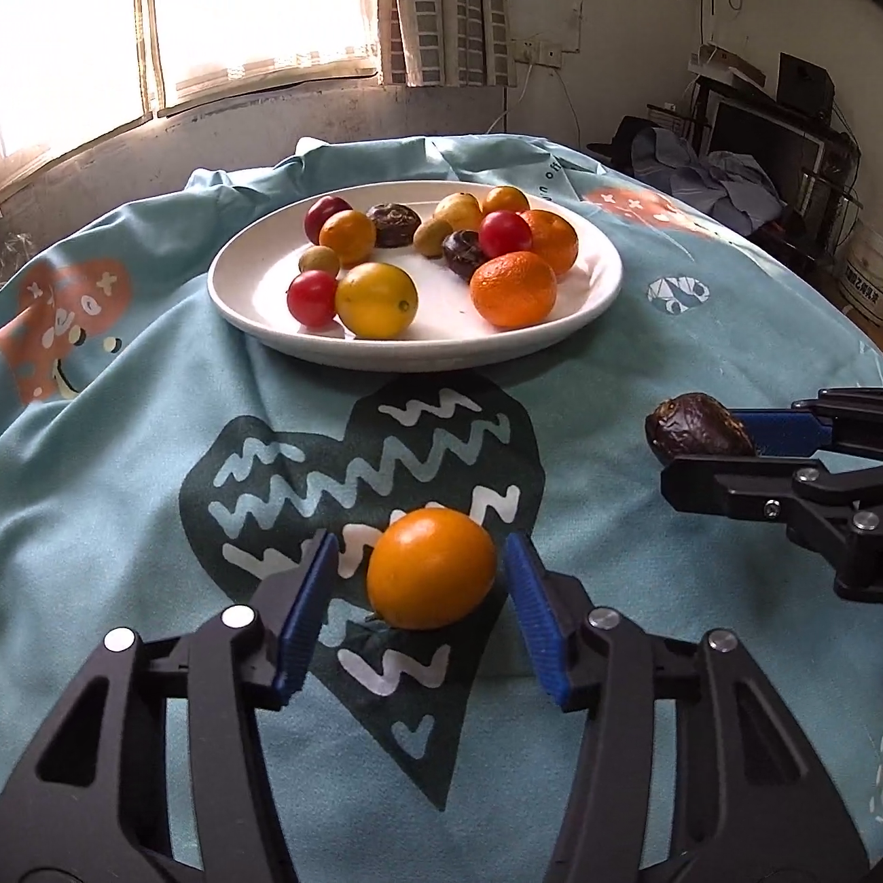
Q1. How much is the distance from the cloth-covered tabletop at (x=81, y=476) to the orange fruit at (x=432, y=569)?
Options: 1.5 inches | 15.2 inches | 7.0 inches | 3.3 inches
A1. 7.0 inches

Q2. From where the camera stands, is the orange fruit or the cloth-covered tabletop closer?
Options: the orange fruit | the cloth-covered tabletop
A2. the orange fruit

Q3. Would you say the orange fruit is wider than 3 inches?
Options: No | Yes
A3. No

